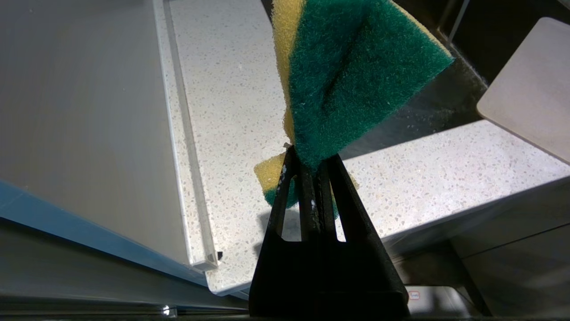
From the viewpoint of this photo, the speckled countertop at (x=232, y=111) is 40.0cm away.
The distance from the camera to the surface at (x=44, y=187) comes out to 10.9cm.
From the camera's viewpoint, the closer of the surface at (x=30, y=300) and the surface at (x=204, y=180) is the surface at (x=30, y=300).
